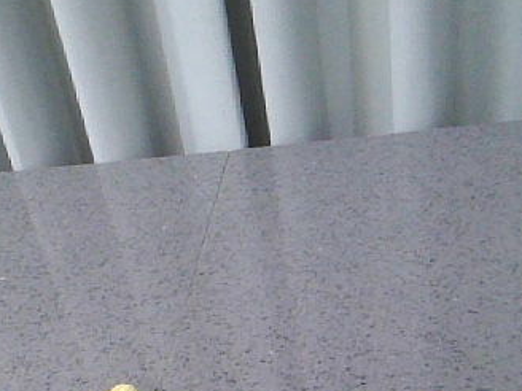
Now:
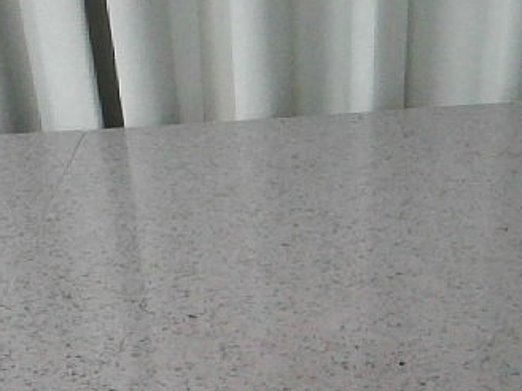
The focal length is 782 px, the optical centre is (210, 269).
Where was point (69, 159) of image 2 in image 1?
[215, 190]
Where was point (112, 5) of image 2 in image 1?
[256, 18]
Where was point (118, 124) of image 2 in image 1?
[264, 143]
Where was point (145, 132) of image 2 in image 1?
[295, 151]
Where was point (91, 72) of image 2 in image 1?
[234, 89]
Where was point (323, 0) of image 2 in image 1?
out of view
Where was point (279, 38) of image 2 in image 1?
[443, 42]
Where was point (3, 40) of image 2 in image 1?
[142, 59]
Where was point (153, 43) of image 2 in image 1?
[301, 55]
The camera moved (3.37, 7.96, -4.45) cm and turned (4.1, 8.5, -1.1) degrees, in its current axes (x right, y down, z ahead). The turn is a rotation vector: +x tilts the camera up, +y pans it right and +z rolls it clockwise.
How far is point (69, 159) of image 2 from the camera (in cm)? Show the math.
Same point in image 1: (215, 190)
Lens distortion: small
With the camera's turn undone = (215, 190) rotated by (-4.1, -8.5, 1.1) degrees = (99, 245)
Parallax in y = 245 - 159 = 86 px
Pixels from centre = 245 - 269 = -24 px
Depth = (focal length × move down - pixels from centre × move ahead) / parallax = (782 × 7.96 - (-24) × (-4.45)) / 86 = (6224.72 - 106.8) / 86 = 6117.92 / 86 = 71.1 cm
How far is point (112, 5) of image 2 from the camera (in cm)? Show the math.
Same point in image 1: (256, 18)
Lens distortion: small
With the camera's turn undone = (256, 18) rotated by (-4.1, -8.5, 1.1) degrees = (144, 78)
Parallax in y = 78 - 5 = 73 px
Pixels from centre = 78 - 269 = -191 px
Depth = (focal length × move down - pixels from centre × move ahead) / parallax = (782 × 7.96 - (-191) × (-4.45)) / 73 = (6224.72 - 849.95) / 73 = 5374.77 / 73 = 73.6 cm
